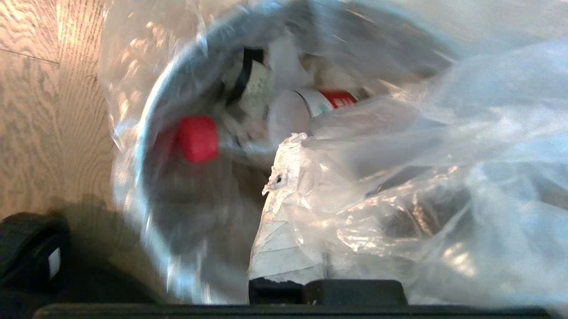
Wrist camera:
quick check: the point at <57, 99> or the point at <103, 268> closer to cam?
point at <57, 99>
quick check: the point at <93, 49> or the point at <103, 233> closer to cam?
point at <93, 49>
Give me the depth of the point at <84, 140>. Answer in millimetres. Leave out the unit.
462
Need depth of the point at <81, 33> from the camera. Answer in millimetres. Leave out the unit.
403
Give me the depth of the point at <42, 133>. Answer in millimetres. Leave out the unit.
457
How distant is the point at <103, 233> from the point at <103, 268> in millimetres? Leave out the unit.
68
